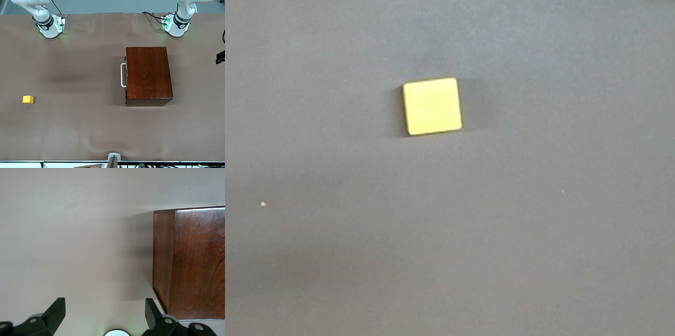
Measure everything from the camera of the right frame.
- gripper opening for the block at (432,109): 54 mm
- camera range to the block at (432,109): 570 mm
